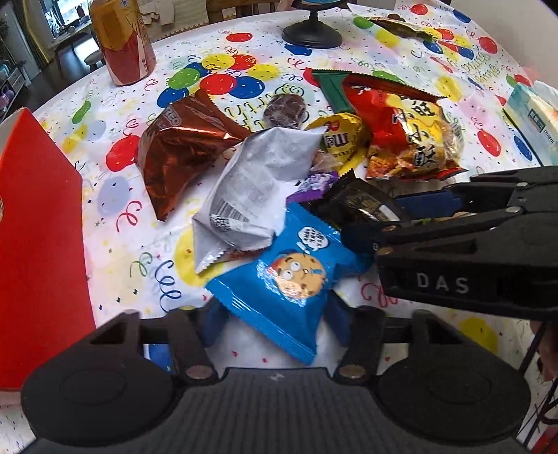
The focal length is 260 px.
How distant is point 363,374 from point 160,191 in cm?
17.2

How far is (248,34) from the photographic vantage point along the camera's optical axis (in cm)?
33.9

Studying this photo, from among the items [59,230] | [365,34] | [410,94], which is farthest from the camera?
[365,34]

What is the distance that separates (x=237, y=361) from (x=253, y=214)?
0.322 feet

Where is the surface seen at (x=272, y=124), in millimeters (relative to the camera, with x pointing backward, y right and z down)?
(-228, -4, -100)

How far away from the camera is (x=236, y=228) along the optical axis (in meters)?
0.147

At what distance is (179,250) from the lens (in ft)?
0.595

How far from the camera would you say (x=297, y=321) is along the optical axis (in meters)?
0.125

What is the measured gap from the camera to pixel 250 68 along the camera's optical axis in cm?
28.7

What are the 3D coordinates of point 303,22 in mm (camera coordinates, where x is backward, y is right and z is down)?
(-316, 44, -336)

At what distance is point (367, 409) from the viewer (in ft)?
0.149

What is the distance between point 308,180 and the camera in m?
0.194

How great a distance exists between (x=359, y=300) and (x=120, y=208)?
0.205 m

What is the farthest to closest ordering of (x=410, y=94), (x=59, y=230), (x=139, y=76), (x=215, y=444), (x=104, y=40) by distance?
(x=139, y=76), (x=104, y=40), (x=410, y=94), (x=59, y=230), (x=215, y=444)

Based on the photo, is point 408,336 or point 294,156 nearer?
point 408,336

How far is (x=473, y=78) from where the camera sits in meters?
0.316

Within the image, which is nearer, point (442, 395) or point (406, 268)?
point (442, 395)

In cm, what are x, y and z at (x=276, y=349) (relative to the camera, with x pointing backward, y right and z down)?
(-15.3, 0.0, 7.3)

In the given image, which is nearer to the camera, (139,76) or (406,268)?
(406,268)

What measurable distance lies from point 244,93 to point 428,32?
1.545 feet

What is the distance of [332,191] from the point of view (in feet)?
0.576

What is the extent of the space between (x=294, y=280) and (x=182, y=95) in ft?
0.840

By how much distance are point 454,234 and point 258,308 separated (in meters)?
0.093
